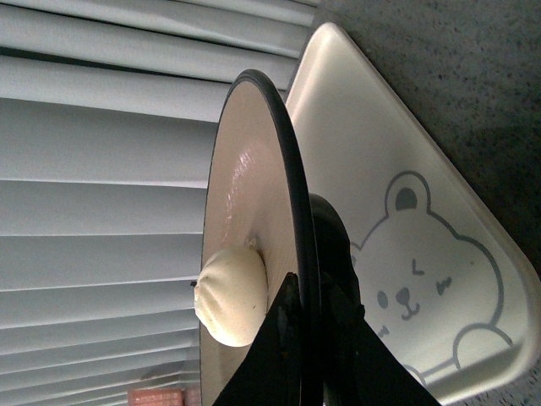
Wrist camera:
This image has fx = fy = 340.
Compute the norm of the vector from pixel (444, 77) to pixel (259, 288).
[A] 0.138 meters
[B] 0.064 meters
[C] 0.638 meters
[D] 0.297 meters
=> A
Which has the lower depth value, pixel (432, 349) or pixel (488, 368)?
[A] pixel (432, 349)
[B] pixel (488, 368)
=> B
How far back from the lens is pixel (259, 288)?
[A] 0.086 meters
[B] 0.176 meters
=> B
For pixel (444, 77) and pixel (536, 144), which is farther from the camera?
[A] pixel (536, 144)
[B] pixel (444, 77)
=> B
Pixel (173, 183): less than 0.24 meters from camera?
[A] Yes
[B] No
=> B
